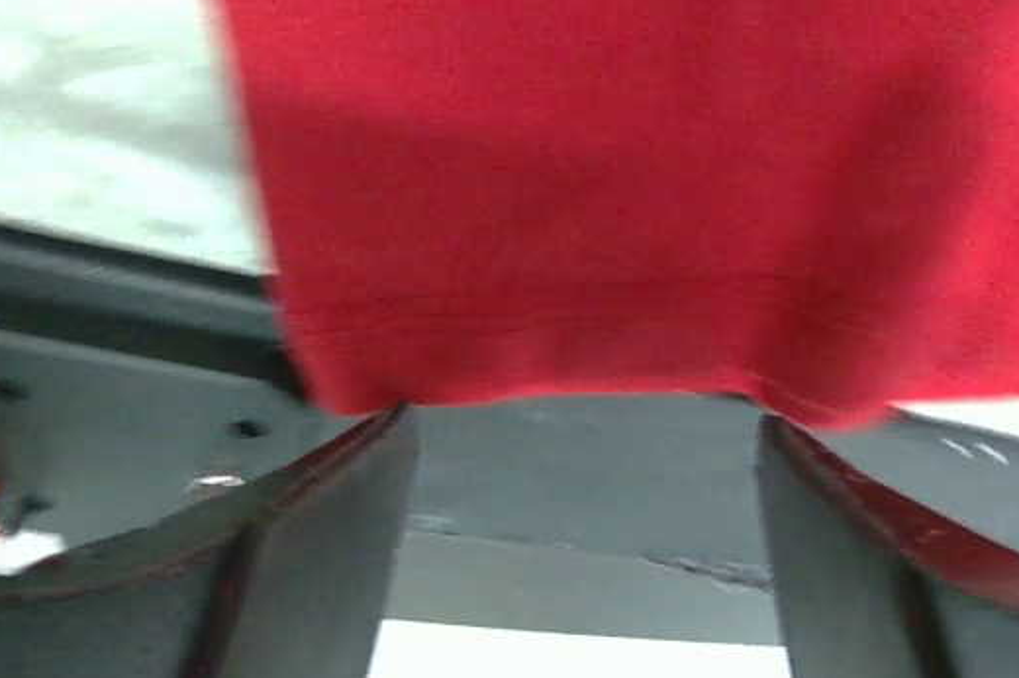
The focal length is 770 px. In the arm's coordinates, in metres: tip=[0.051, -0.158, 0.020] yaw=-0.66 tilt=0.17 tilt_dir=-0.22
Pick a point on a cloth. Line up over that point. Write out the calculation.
Cloth: pixel (827, 142)
Where the gripper would land: (578, 387)
Offset right in the picture ≈ 0.042 m
Offset up in the picture ≈ 0.054 m
Picture right, in the arm's axes = (cos(yaw), sin(yaw)) = (cos(-0.66), sin(-0.66)) = (0.790, -0.613)
Picture up, in the arm's axes = (-sin(yaw), cos(yaw)) = (0.613, 0.790)
Move = offset right * picture right + offset up * picture up = 0.042 * (0.790, -0.613) + 0.054 * (0.613, 0.790) = (0.066, 0.017) m
Target = tip + move = (0.051, -0.158) + (0.066, 0.017) = (0.117, -0.141) m
Distance to move = sqrt(0.066^2 + 0.017^2) = 0.068 m
Already lined up (within 0.02 m)? 0.068 >= 0.02, so no
